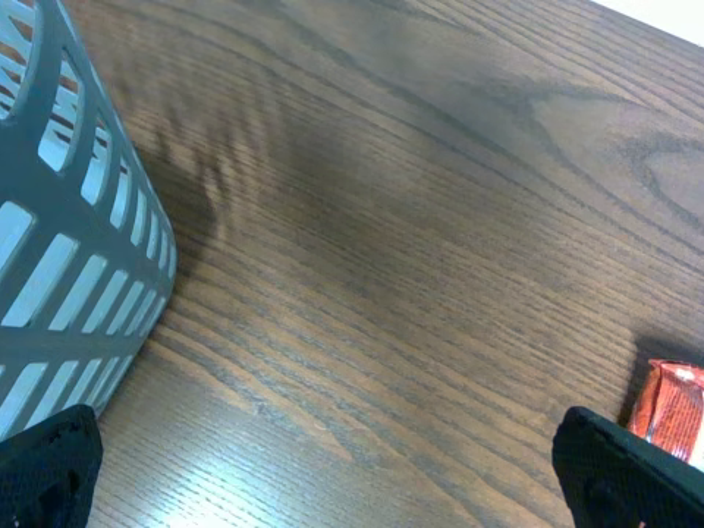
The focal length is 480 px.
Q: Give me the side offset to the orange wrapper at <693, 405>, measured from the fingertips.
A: 7.5 inches right
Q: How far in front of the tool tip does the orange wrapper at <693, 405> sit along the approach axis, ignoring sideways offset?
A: 4.6 inches
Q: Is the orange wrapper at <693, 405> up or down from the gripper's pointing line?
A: down
